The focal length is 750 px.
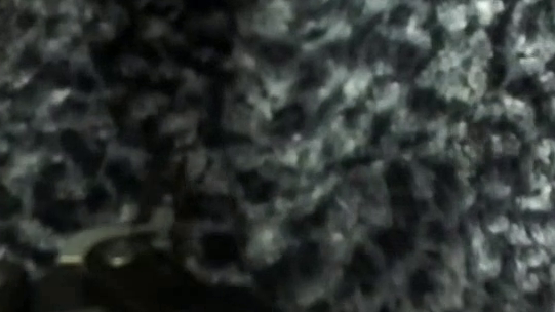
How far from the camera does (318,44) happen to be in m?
0.129

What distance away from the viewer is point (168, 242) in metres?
0.128

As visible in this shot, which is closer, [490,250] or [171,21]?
[490,250]

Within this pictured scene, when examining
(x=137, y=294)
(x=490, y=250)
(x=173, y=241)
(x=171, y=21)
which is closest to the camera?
(x=137, y=294)

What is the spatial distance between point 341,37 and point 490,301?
2.41 inches

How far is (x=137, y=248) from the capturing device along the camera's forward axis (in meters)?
0.117

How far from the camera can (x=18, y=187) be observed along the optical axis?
5.86 inches

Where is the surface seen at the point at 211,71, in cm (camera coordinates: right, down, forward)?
(-1.5, -2.0, 17.2)

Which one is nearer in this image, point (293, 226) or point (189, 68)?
point (293, 226)

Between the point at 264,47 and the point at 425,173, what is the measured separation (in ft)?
0.151

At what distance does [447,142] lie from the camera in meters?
0.153

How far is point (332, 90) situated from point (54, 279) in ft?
0.187

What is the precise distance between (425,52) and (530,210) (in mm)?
40

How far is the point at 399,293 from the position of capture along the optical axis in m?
0.144

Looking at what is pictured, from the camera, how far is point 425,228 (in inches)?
5.90

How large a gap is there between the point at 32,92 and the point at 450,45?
86mm

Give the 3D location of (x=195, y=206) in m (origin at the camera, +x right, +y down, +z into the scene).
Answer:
(-0.018, 0.011, 0.162)

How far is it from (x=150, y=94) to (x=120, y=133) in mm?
12

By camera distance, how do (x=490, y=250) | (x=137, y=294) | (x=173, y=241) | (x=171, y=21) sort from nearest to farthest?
(x=137, y=294) → (x=173, y=241) → (x=490, y=250) → (x=171, y=21)

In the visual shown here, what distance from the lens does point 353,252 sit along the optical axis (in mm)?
143

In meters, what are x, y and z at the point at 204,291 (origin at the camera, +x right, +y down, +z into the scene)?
(-0.010, 0.018, 0.100)

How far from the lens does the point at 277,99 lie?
0.430 ft
